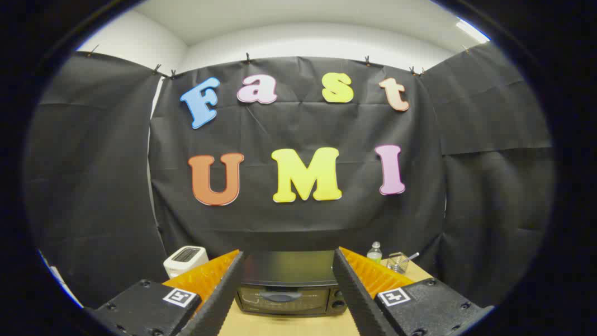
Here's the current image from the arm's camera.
- Which is the more faraway one, the black toaster oven at column 289, row 285 or the white toaster at column 185, row 260?
- The white toaster.
- What depth does the camera see the spot at pixel column 354, row 52 at?
- Roughly 97.6cm.
- how far the spot at pixel column 354, row 52 from the spot at pixel column 394, row 201
- Roughly 116.7cm.
- Depth of the spot at pixel column 394, row 201 from the viewer?
- Roughly 87.8cm.
